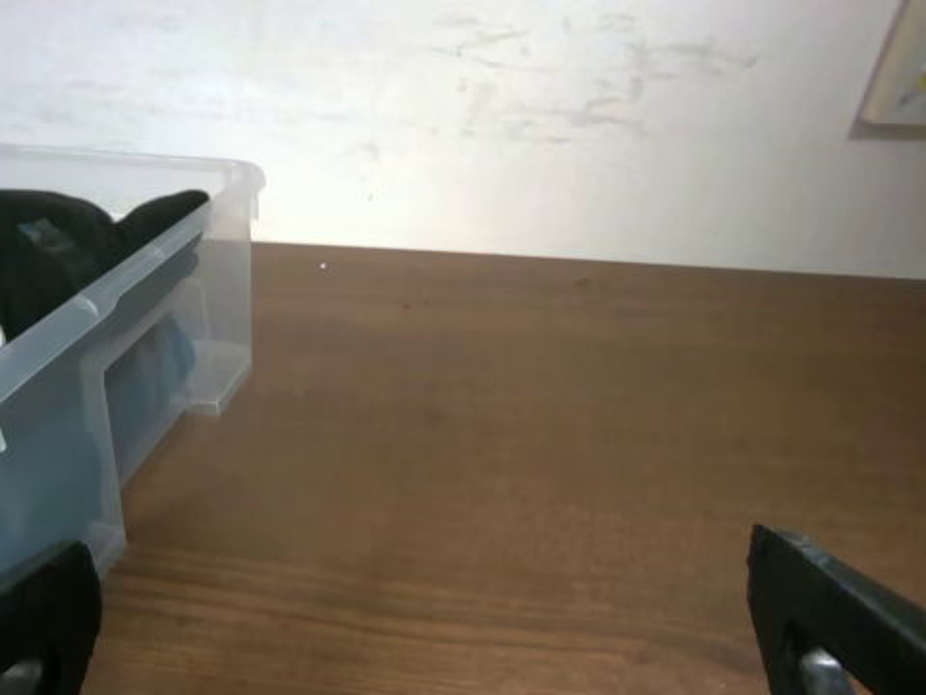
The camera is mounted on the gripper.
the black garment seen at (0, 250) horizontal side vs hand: left
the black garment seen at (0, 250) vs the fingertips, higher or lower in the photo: higher
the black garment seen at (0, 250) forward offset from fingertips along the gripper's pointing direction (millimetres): 157
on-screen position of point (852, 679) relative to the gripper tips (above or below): below
